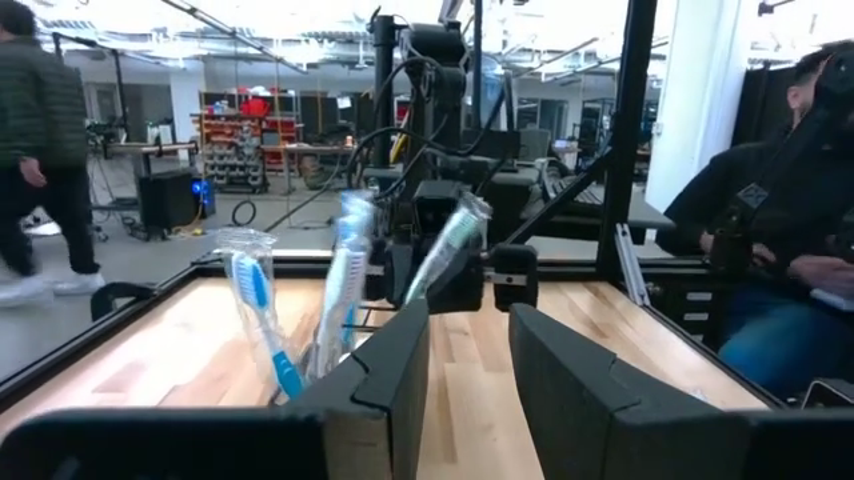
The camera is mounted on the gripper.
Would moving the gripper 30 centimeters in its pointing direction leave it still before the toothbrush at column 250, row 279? no
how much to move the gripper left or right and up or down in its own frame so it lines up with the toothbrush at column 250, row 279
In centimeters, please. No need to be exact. Move the gripper 11 centimeters to the left and 4 centimeters down.
